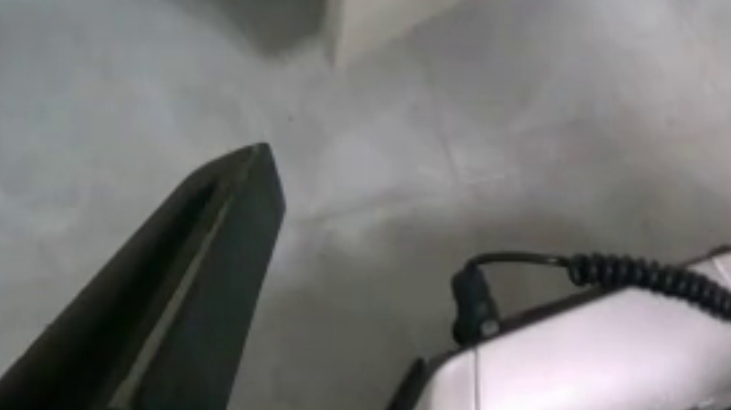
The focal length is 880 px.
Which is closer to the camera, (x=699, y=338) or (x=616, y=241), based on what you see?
(x=699, y=338)

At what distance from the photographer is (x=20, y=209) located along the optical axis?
763 millimetres

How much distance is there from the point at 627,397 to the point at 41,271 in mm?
477

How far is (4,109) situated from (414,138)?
0.332 metres

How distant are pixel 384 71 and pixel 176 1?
186 millimetres

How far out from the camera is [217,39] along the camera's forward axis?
80.2cm

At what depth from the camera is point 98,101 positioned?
783mm

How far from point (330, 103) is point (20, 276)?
28.3 cm

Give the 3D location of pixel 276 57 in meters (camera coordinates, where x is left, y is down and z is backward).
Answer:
(0.075, -0.130, -0.805)

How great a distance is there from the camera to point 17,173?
76.8 centimetres

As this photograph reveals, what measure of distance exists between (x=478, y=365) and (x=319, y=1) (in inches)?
16.60

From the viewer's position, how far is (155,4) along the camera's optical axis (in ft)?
2.628

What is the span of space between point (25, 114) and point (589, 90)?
490 millimetres

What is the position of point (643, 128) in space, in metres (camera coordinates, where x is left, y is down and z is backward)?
(-0.271, -0.076, -0.829)

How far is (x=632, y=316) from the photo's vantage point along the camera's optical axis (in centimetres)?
53.3

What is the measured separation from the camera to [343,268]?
0.776m

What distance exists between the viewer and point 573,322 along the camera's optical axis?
0.532 meters

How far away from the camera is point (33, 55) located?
784 millimetres

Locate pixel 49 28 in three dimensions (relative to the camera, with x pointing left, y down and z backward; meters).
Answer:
(0.255, -0.147, -0.788)

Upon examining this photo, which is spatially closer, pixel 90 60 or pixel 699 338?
pixel 699 338
